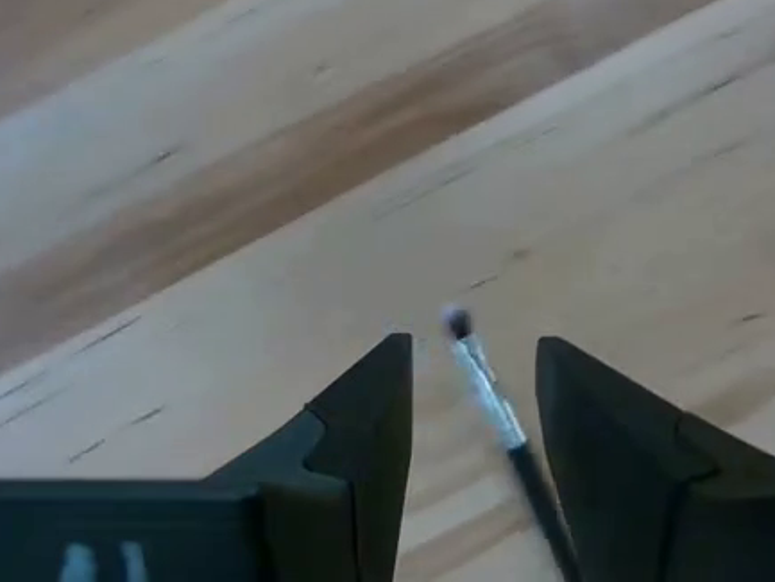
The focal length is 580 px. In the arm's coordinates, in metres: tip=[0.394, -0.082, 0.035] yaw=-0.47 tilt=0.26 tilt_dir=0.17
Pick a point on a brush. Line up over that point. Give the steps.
Brush: at (469, 355)
Going straight down, the gripper lands at: (452, 326)
Offset right in the picture ≈ 0.005 m
Offset up in the picture ≈ -0.008 m
Picture right, in the arm's axes = (cos(yaw), sin(yaw)) = (cos(-0.47), sin(-0.47)) = (0.892, -0.453)
Picture up, in the arm's axes = (-sin(yaw), cos(yaw)) = (0.453, 0.892)
Move = offset right × picture right + offset up × picture up = 0.005 × (0.892, -0.453) + (-0.008) × (0.453, 0.892) = (0.001, -0.009) m
New position = tip + move = (0.394, -0.082) + (0.001, -0.009) = (0.395, -0.091) m
Length of the move = √(0.001² + (-0.009)²) = 0.009 m
Lined up to begin with (within 0.02 m)? 0.009 < 0.02, so yes
